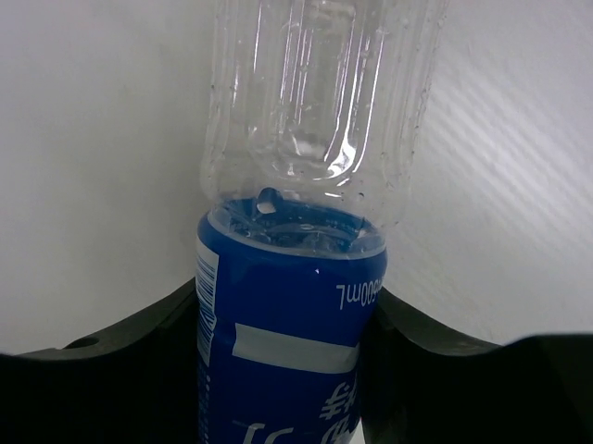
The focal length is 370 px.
### If you measured straight from point (81, 204) to point (111, 172) with a ruler, what would you get (metres)? Number only.
0.020

### If you measured straight from point (529, 88) to point (336, 111) with a ruler, what would you get (metres)? Number only.
0.073

### If you measured straight from point (39, 338) to point (499, 314) with a ruler, what would you get (metres)? Number only.
0.208

### What's the camera's distance to point (499, 314) (metres)? Number only.
0.155

### From where this photo was taken, how far away is point (39, 338) (metres)? Number only.
0.170

